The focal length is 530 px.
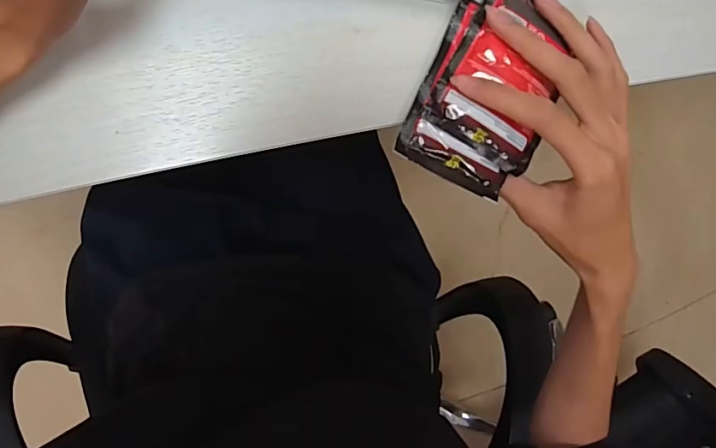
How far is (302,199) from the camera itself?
45.8 cm

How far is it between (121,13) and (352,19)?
0.120 metres

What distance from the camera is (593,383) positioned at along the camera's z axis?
35.1 centimetres

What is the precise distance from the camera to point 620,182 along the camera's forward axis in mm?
270

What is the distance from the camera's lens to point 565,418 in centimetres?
37.1

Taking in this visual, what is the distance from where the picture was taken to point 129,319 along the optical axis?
468mm

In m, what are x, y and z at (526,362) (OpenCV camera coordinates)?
(0.174, 0.146, 0.517)

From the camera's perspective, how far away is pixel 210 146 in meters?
0.254

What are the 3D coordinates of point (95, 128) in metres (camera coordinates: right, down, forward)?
(-0.131, -0.045, 0.236)

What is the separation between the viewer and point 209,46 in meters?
0.244

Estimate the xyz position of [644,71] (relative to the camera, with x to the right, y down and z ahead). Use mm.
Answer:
(202, -102, 318)

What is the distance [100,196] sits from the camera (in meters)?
0.481

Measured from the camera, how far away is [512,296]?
54.0 cm
